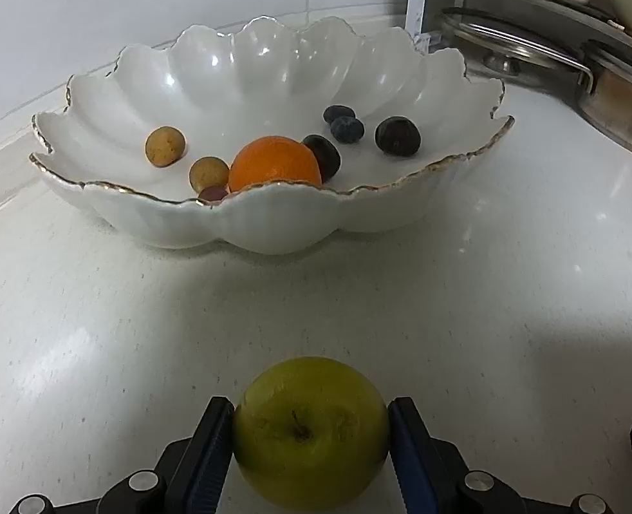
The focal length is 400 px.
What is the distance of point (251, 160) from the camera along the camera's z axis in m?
0.18

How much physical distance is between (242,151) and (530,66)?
1.820ft

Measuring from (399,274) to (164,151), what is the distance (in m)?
0.16

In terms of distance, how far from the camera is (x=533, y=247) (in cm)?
21.2

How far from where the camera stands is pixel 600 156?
0.31 metres

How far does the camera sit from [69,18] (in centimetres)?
22.5

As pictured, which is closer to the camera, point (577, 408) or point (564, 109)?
point (577, 408)

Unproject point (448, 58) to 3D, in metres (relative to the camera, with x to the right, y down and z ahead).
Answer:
(0.097, -0.149, 0.256)

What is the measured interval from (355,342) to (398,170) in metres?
0.12

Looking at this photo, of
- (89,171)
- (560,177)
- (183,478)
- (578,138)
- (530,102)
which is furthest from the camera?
(530,102)

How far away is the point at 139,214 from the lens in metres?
0.14

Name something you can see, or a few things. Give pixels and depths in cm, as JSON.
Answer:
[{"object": "scalloped white bowl", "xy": [251, 229], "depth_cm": 14.5}, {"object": "white counter", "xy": [58, 358], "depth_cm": 15.5}, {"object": "green apple", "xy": [310, 432], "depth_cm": 9.7}]

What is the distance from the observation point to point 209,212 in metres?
0.13

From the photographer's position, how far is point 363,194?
138 mm

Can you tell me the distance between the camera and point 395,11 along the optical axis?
0.48 meters

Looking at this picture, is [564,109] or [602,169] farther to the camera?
[564,109]

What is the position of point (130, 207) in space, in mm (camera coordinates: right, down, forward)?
(-67, -19, 132)

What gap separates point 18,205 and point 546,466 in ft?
1.21
